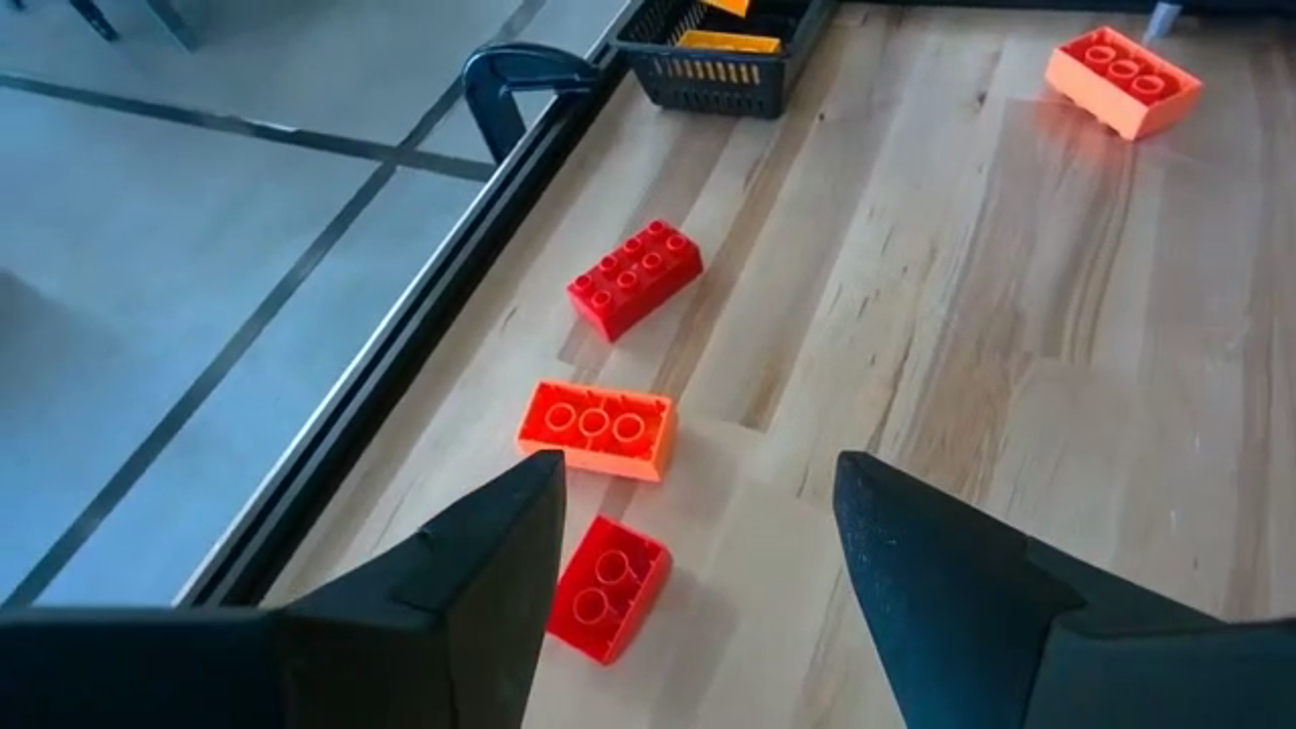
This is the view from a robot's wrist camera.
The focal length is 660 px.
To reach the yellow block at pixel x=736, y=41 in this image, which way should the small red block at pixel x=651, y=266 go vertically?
Up.
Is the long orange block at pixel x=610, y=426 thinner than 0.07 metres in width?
Yes.
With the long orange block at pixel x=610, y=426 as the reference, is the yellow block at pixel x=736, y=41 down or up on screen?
Up.
